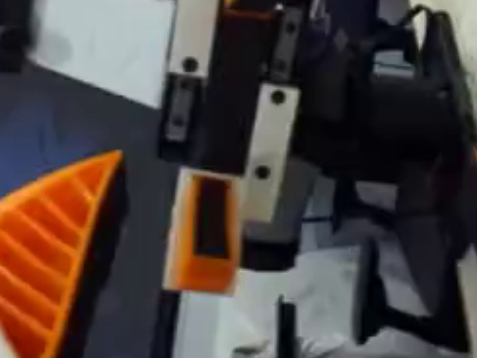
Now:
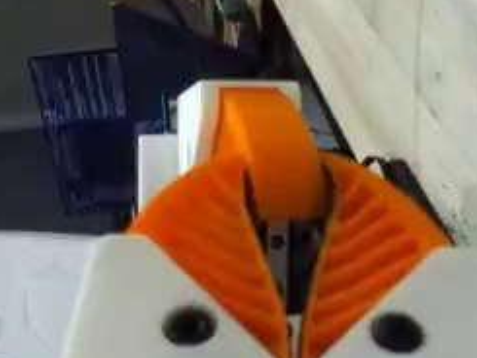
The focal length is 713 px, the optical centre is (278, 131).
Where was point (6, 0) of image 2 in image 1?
out of view
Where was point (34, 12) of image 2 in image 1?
out of view
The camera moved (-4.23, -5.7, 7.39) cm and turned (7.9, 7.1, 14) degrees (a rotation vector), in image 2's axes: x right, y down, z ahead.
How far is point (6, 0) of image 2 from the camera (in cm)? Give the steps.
Same point in image 1: out of view, so can't triangulate
Depth by eye ≈ 287.5 cm
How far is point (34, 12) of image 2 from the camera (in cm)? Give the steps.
Same point in image 1: out of view, so can't triangulate
Depth by eye ≈ 293.0 cm
